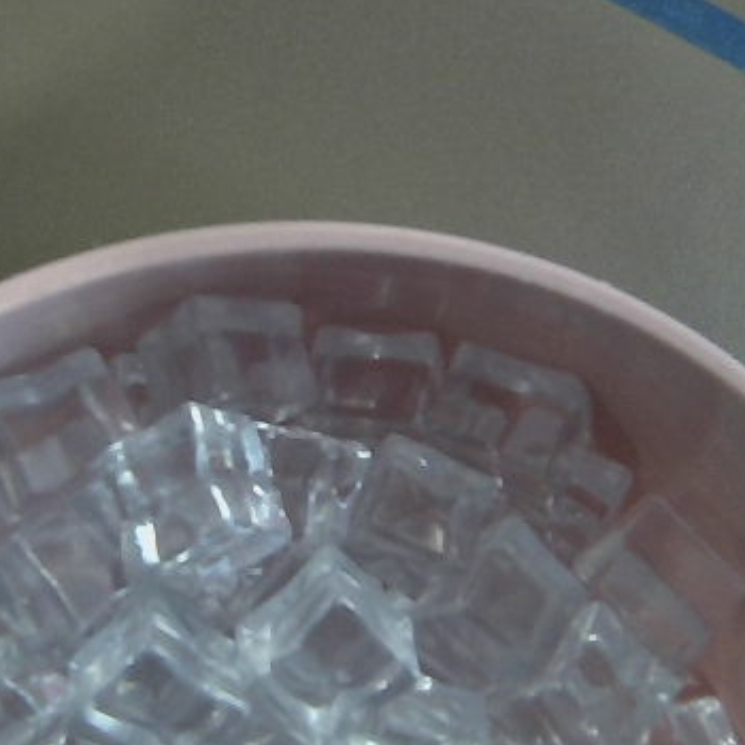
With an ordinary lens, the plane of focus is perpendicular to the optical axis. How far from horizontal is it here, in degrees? 13 deg.
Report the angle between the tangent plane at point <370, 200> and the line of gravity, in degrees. 90 deg.
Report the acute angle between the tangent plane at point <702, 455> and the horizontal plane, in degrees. 79 deg.
